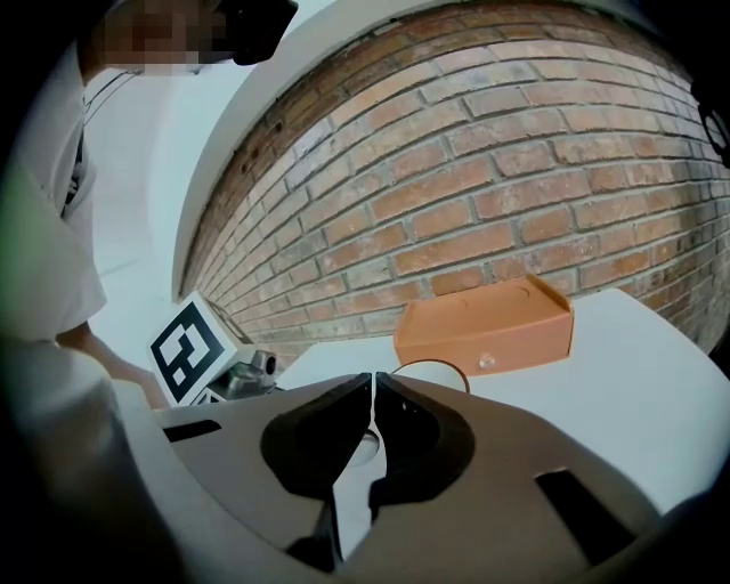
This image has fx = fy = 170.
Who's farther from the camera here, the point at (x=350, y=240) or the brick wall at (x=480, y=171)? Answer in a sentence.
The point at (x=350, y=240) is more distant.
Is the point at (x=322, y=253) more remote from the camera than the point at (x=379, y=200)?
Yep.
What's the depth of the point at (x=319, y=278) in this frame, in centimeters? Tell me briefly.
Looks like 44.3 cm.
